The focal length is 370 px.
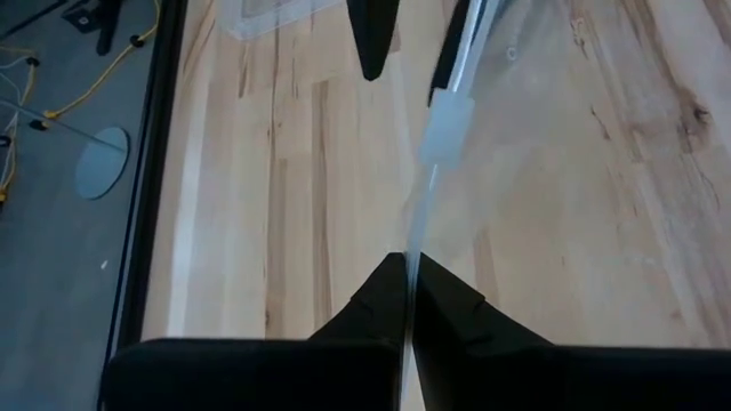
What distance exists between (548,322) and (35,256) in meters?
2.508

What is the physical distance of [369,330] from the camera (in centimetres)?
6.2

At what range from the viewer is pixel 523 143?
0.248m

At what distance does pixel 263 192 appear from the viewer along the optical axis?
0.330m

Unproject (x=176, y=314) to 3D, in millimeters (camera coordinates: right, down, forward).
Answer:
(-173, 94, 332)

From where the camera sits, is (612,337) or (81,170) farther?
(81,170)

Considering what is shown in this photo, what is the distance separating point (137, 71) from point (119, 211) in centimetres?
86.1

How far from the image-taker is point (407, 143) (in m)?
0.285

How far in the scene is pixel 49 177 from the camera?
2.082m

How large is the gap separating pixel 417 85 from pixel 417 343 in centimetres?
24.6

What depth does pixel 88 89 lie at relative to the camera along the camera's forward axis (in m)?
2.222

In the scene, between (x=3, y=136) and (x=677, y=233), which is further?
(x=3, y=136)

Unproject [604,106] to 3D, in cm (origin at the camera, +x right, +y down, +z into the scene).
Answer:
(15.0, -6.6, 23.4)

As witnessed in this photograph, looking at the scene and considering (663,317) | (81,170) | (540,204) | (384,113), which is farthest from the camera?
(81,170)

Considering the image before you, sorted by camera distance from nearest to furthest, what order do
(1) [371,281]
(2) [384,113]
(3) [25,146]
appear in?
(1) [371,281] < (2) [384,113] < (3) [25,146]

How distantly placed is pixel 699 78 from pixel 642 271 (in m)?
0.121

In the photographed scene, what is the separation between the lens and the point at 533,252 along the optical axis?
22.7 centimetres

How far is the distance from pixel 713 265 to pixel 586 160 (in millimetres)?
83

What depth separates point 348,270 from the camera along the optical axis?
27.5 centimetres

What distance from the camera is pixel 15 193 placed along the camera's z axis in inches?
86.06

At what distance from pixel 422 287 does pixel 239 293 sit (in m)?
0.261

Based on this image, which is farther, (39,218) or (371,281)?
(39,218)

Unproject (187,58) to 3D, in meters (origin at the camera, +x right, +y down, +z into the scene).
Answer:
(-0.216, -0.180, 0.438)
